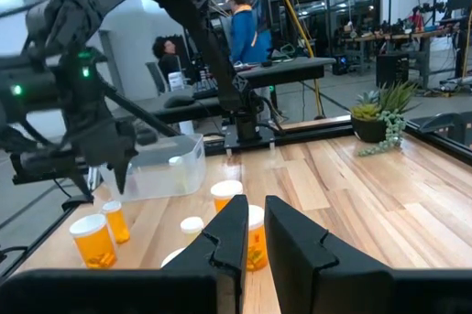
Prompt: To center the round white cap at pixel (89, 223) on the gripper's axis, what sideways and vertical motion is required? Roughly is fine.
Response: 20 cm to the left and 17 cm down

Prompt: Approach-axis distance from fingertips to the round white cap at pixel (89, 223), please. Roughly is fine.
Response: 24 cm

